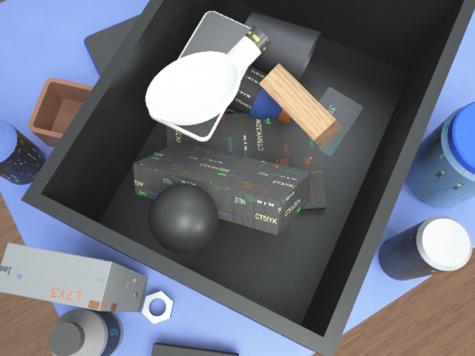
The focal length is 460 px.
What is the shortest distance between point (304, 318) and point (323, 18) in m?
0.385

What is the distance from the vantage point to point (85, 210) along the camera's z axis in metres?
0.523

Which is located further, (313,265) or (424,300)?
(424,300)

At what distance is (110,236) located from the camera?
404 mm

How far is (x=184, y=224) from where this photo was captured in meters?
0.413

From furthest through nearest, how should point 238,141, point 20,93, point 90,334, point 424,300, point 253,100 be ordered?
point 424,300
point 20,93
point 238,141
point 253,100
point 90,334

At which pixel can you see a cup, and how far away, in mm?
[284, 44], 541 mm

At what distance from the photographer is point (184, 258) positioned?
22.21 inches

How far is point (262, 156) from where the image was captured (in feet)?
1.922

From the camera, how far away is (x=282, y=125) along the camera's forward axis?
59.8cm

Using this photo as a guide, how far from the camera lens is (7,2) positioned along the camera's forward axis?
0.672m

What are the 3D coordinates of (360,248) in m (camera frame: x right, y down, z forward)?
(0.107, 0.061, 0.404)

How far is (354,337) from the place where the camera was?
133.1cm

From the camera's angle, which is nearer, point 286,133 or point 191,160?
point 191,160

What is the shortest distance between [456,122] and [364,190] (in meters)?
0.127

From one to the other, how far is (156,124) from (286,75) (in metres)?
0.200

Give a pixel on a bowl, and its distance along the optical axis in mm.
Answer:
(194, 88), 504 mm

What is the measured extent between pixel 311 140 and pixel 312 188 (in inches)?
2.47

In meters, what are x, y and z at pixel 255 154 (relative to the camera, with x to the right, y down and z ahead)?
(0.023, -0.030, 0.586)
